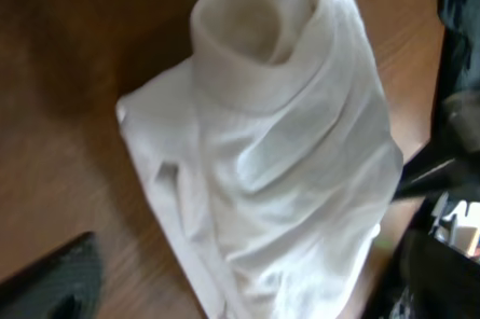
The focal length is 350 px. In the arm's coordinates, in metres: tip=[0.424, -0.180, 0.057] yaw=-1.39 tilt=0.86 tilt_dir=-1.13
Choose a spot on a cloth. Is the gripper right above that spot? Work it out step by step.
Cloth: at (265, 152)
Spot straight below the gripper: (125, 179)
Gap right in the picture ≈ 0.045 m
Gap up in the picture ≈ 0.008 m
Picture right, in the arm's axes = (cos(yaw), sin(yaw)) = (cos(-1.39), sin(-1.39)) = (0.180, -0.984)
Picture up, in the arm's axes = (-sin(yaw), cos(yaw)) = (0.984, 0.180)
Move = gap right × picture right + gap up × picture up = 0.045 × (0.180, -0.984) + 0.008 × (0.984, 0.180) = (0.016, -0.043) m
Goal = tip + move = (0.424, -0.180) + (0.016, -0.043) = (0.440, -0.223) m
Distance to move = √(0.016² + (-0.043)²) = 0.046 m
Lined up (within 0.02 m)? 0.046 ≥ 0.02, so no
